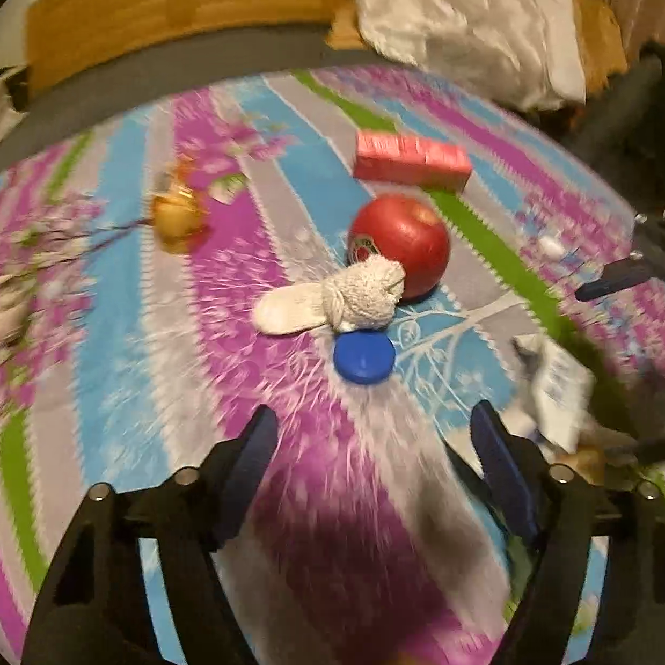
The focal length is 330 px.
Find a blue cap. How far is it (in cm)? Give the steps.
Position in the image: (364, 357)
Opposite edges: (333, 357), (395, 357)
Size in the image = 395 - 333 = 62 px
True size ~ 3.9 cm
Distance = focal length * true size / size in the image = 330 * 3.9 / 62 = 20.8 cm
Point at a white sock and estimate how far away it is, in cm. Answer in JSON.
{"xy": [340, 300], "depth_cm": 20.6}
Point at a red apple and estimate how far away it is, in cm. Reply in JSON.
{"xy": [402, 244], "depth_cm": 21.5}
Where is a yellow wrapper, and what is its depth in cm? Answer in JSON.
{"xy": [175, 218], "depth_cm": 22.7}
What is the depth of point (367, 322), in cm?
20.7
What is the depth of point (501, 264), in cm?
29.2
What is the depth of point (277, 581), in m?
0.128
